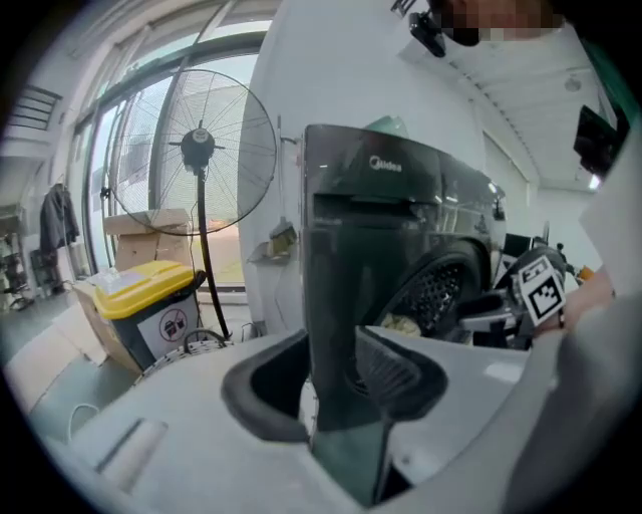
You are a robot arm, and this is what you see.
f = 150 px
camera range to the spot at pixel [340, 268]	19.5cm.
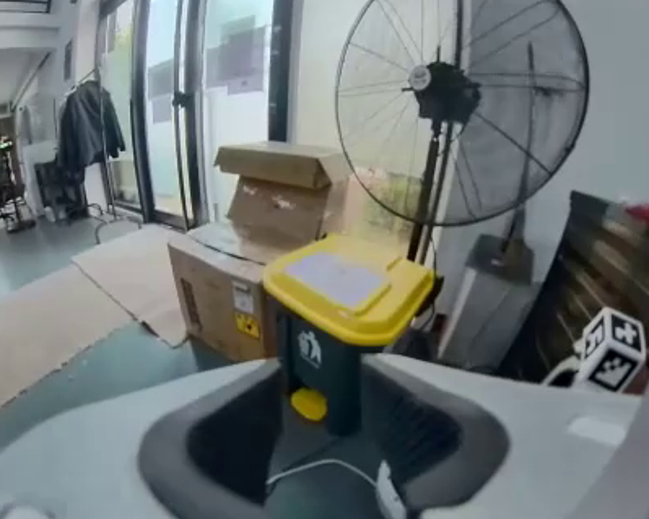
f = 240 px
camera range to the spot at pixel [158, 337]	100.1cm.
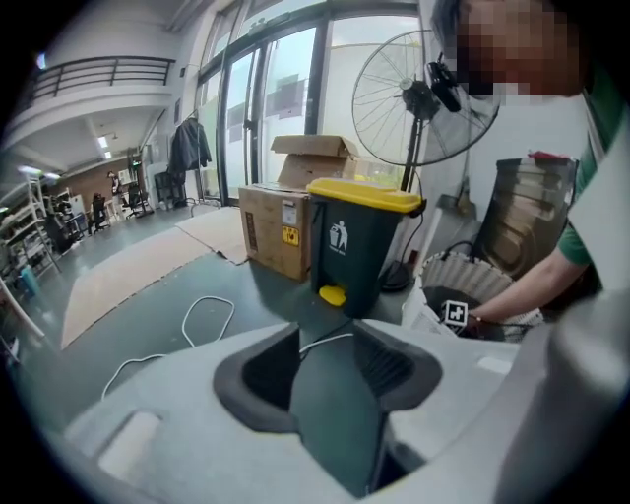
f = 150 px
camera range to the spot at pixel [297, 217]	63.1cm.
